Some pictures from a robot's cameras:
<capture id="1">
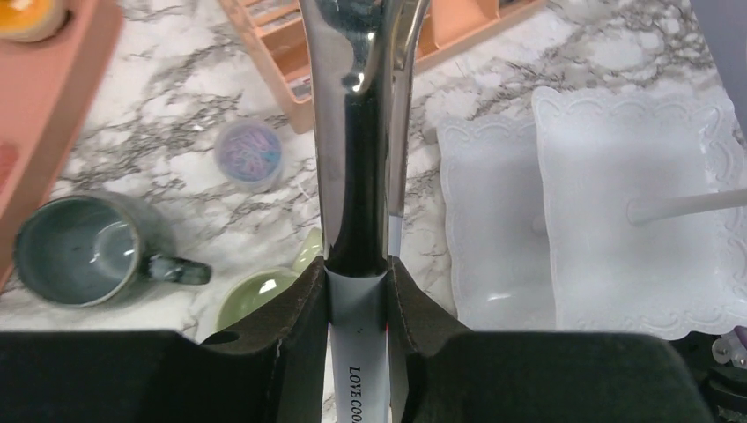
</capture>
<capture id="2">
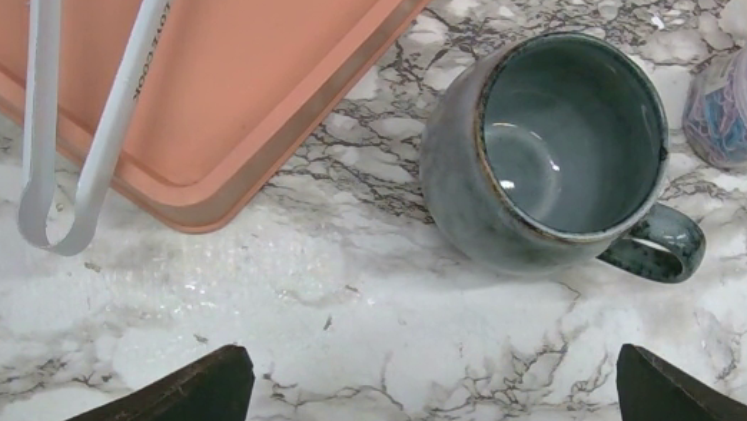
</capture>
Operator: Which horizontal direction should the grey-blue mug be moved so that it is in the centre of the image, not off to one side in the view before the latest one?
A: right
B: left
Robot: A: right
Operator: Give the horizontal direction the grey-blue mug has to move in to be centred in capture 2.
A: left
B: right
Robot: A: left
